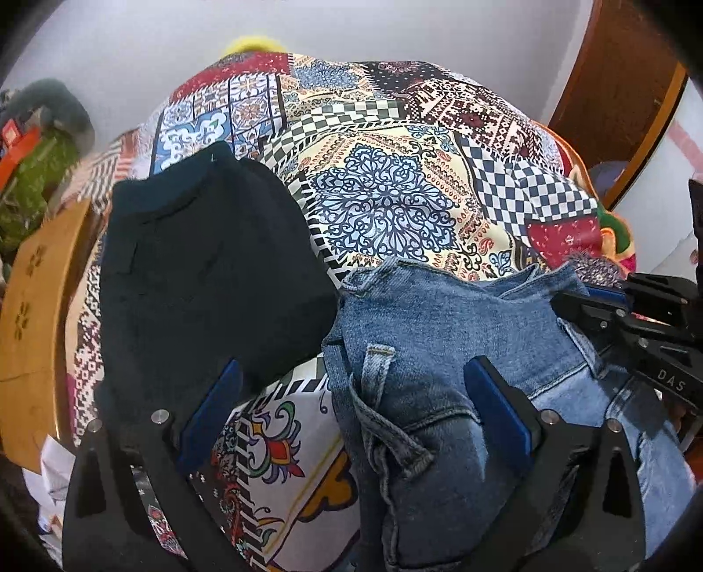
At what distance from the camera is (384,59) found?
39.62 inches

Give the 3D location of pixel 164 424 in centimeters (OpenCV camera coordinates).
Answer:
(-5.5, 4.2, 5.7)

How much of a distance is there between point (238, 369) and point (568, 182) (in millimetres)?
448

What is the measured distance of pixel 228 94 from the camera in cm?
32.6

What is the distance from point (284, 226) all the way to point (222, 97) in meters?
0.358

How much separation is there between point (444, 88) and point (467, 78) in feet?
0.347

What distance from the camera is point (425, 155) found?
0.232 meters

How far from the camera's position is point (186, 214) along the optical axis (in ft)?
0.765

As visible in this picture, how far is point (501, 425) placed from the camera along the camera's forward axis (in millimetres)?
69

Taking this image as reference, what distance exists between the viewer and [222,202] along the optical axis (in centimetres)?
21.2

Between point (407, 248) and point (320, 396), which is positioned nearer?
point (320, 396)

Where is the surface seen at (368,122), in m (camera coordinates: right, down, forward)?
(0.019, -0.188, 0.275)

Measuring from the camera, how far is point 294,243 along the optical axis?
0.145m

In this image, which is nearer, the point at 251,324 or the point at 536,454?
the point at 536,454

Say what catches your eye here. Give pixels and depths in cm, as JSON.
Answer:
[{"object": "jeans", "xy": [440, 335], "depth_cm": 10.5}]

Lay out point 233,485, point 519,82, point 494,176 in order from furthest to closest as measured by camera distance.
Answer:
point 519,82
point 494,176
point 233,485

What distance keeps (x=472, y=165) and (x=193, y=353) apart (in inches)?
12.05

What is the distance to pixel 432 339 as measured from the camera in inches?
4.06
